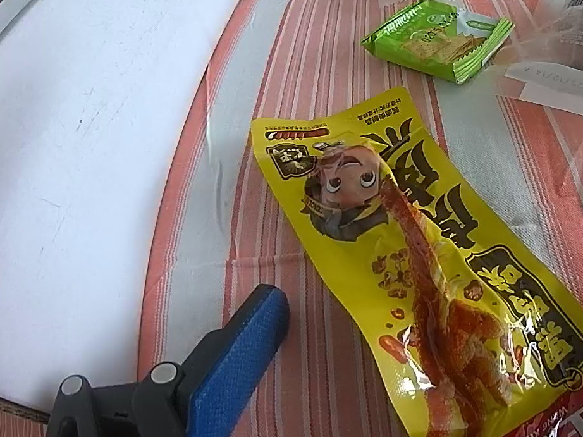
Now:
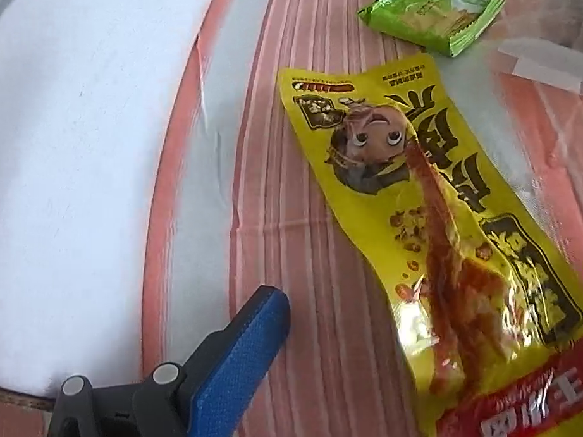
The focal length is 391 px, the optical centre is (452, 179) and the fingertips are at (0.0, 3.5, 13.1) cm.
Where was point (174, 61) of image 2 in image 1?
[183, 91]
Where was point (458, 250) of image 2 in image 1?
[445, 293]
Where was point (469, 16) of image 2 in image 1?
[475, 41]
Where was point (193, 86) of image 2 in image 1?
[200, 118]
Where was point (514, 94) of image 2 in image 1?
[522, 121]
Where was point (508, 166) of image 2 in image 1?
[513, 197]
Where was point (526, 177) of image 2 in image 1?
[534, 209]
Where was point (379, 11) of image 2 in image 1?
[383, 39]
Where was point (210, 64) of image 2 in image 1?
[217, 96]
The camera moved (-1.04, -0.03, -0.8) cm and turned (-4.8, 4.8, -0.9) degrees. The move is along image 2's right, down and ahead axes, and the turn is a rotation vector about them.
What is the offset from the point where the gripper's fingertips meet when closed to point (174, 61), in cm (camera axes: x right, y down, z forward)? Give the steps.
Match in image 1: (183, 91)
Lens distortion: too large to triangulate
Depth by eye ≈ 14.7 cm
Right of the camera ≈ -13.4 cm
Down from the camera ≈ -5.7 cm
Offset = (right, down, depth) − fingertips = (-13.4, -5.7, 14.7) − (0.0, 3.5, 13.1) = (-13.4, -9.2, 1.6) cm
Is that point where the fingertips would close? no
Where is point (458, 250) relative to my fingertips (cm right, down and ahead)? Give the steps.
Match in image 1: (445, 293)
Lens distortion: small
With the camera's turn undone = (445, 293) rotated by (4.8, -4.8, 0.9) degrees = (411, 258)
Parallax in x = 411 − 458 = -47 px
Pixels from centre = 411 − 452 = -41 px
Depth = (focal length × move right − pixels from centre × move ahead) / parallax = (391 × (-1.04) − (-41) × (-0.8)) / (-47) = (-406.64 − 32.8) / (-47) = -439.44 / (-47) = 9.3 cm
Right of the camera = (x − centre x) × depth / focal length = (458 − 452) × 9.3 / 391 = 0.1 cm
Down from the camera = (y − centre y) × depth / focal length = (250 − 179) × 9.3 / 391 = 1.7 cm
Offset = (right, down, depth) − fingertips = (0.1, 1.7, 9.3) − (0.0, 3.5, 13.1) = (0.1, -1.8, -3.8) cm
Is that point where the fingertips would close? no
